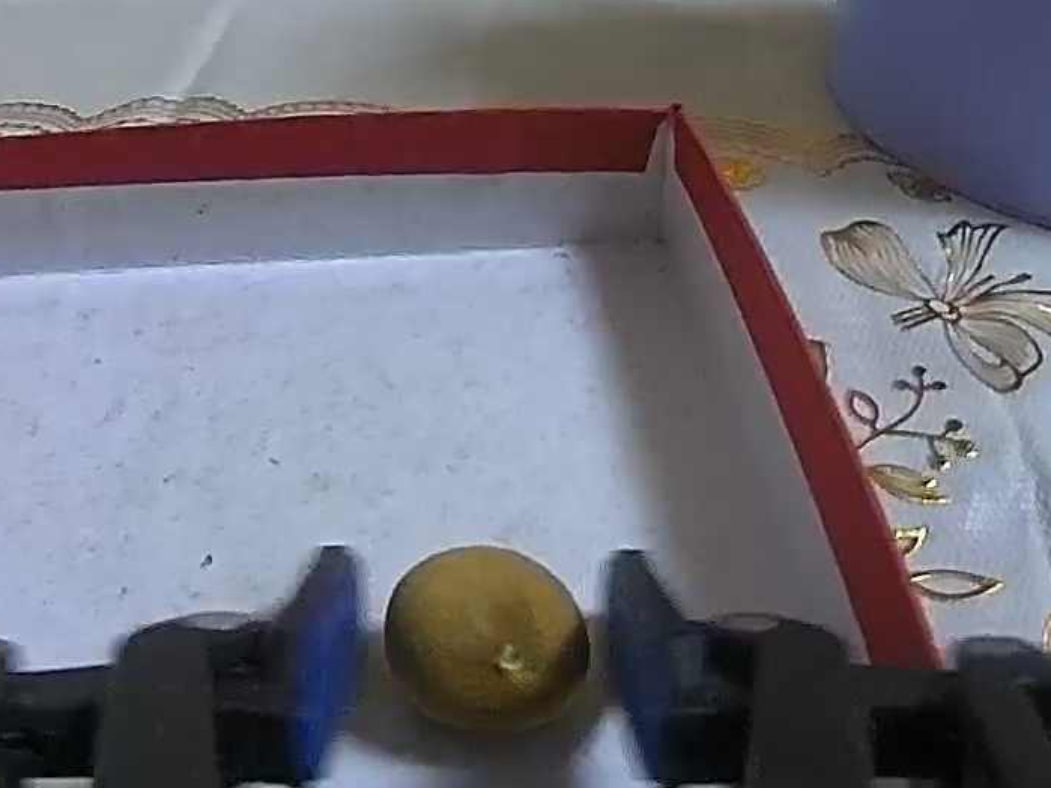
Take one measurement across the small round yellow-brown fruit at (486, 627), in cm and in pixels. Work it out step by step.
True span ~ 2.3 cm
Opposite edges: (486, 546), (486, 730)
Apparent span = 730 - 546 = 184 px
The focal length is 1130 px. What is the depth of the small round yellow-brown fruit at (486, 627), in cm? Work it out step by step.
Depth = focal length * true span / apparent span = 1130 * 2.3 / 184 = 14.1 cm
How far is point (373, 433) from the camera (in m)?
0.21
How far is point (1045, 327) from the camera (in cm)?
23.8
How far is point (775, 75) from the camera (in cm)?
34.0
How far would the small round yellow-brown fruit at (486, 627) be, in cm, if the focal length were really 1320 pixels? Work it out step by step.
Depth = focal length * true span / apparent span = 1320 * 2.3 / 184 = 16.5 cm
